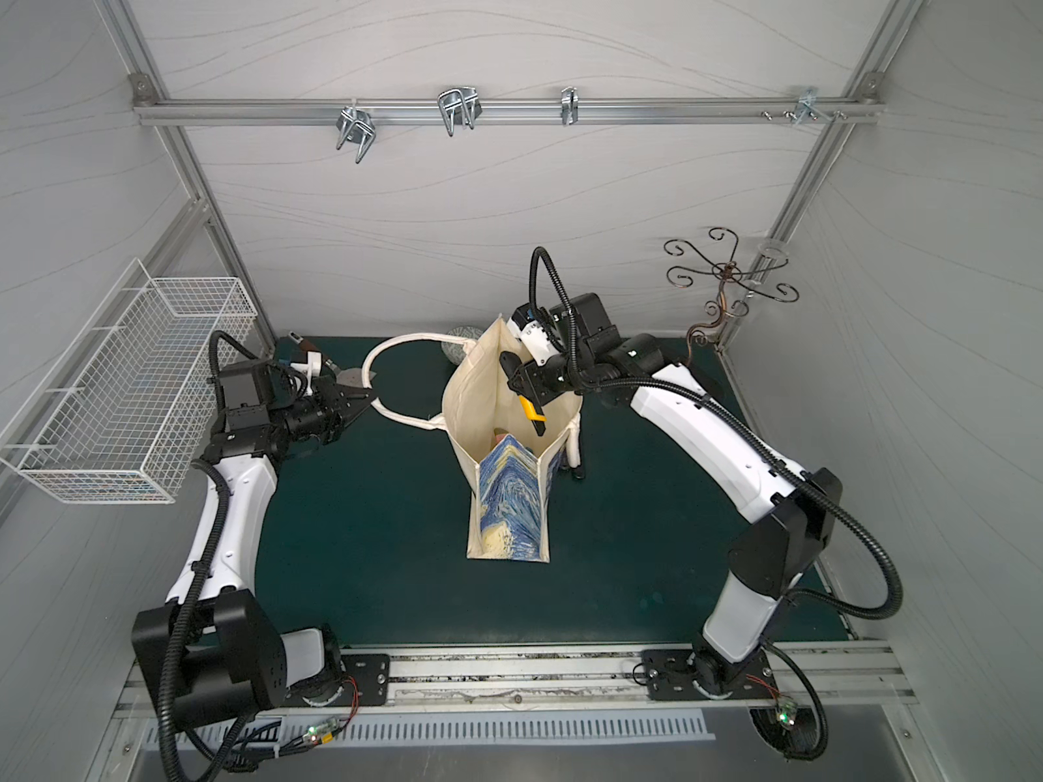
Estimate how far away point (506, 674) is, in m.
0.76
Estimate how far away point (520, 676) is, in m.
0.77
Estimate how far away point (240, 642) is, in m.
0.40
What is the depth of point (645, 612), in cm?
82.3
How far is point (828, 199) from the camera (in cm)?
92.1
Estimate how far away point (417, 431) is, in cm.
73.1
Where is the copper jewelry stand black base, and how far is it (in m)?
(731, 270), 0.912 m
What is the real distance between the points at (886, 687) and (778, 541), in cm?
56.4
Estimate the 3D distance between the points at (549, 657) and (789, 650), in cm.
40.1
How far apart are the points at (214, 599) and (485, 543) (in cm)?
53.1
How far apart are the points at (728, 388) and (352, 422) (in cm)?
90.2
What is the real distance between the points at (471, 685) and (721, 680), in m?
0.37
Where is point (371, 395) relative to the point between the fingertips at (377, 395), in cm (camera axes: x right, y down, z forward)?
-0.6, 0.0, -1.0
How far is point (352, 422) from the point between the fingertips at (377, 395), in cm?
6.4
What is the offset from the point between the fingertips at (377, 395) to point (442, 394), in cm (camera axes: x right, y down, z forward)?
10.6, -0.2, -0.5
